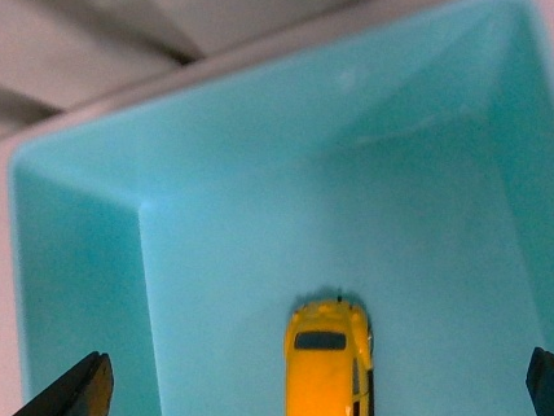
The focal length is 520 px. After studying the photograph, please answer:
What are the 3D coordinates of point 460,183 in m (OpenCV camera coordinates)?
(0.098, -0.013, 0.279)

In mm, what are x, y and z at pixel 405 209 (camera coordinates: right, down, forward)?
(71, 1, 286)

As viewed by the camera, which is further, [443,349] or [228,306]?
[228,306]

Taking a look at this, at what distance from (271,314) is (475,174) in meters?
0.136

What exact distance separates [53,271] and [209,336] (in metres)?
0.101

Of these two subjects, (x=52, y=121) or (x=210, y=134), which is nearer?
(x=210, y=134)

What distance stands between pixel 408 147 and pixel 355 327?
10.4 centimetres

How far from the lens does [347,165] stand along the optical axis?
301mm

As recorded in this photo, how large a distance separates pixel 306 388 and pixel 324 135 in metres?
0.133

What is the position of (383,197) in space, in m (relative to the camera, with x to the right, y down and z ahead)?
(0.059, -0.005, 0.291)

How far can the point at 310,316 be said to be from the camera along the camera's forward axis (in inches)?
10.86

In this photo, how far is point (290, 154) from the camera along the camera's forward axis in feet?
0.992

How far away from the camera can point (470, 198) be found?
10.88 inches

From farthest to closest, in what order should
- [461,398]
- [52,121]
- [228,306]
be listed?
[52,121]
[228,306]
[461,398]

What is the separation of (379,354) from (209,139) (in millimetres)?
145

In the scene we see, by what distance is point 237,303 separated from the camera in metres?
0.307

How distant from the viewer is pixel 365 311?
281 millimetres

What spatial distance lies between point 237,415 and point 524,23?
0.789 ft

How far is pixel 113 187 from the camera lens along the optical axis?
30.5cm

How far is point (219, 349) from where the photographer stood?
1.003ft

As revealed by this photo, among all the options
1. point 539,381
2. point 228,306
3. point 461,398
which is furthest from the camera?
point 228,306

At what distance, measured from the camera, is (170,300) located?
32.2cm

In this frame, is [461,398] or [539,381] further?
[461,398]
